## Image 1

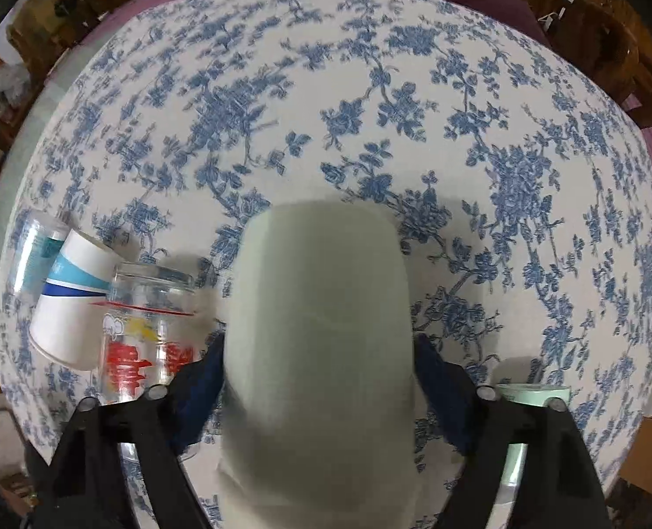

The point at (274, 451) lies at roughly 69 mm from the camera.
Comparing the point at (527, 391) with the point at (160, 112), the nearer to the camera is the point at (527, 391).
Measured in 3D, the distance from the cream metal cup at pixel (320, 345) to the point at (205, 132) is 183 mm.
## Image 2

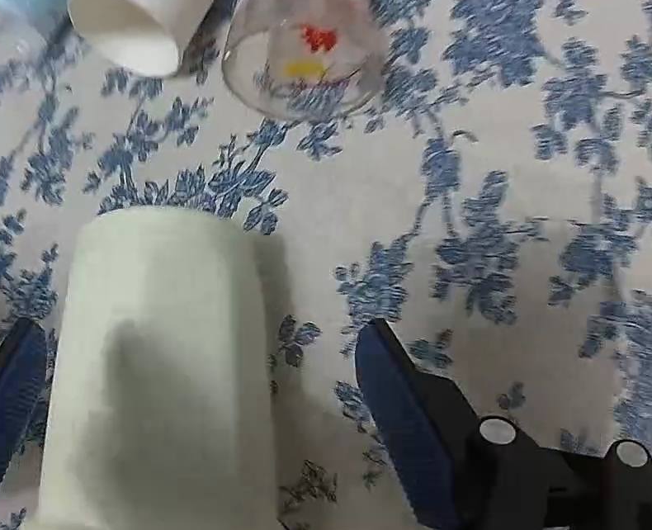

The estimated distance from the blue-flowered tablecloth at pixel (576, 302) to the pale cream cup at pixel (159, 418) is 160 mm.
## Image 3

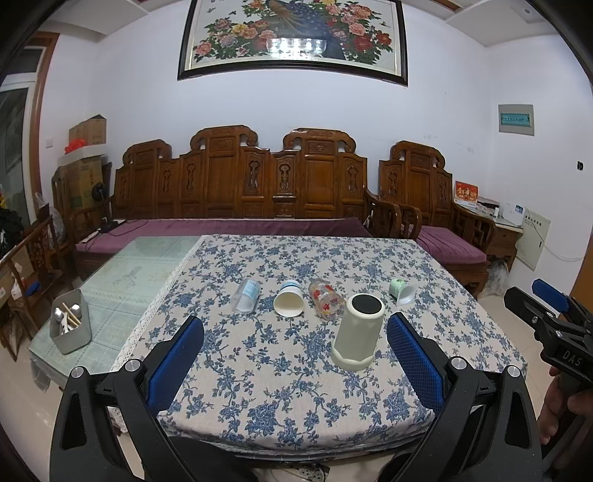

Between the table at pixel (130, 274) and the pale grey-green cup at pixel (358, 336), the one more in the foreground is the pale grey-green cup.
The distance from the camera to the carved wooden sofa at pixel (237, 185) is 1553 mm.
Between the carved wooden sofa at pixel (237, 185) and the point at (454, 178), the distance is 1804 mm.
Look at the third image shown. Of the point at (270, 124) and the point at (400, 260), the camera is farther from the point at (270, 124).
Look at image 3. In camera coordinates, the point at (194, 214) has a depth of 1581 mm.
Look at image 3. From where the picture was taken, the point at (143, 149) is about 1434 mm away.
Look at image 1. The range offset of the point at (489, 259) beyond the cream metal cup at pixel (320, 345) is 66 mm.
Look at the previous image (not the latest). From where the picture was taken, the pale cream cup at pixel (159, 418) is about 133 mm away.
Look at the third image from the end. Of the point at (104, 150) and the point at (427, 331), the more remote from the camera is the point at (104, 150).
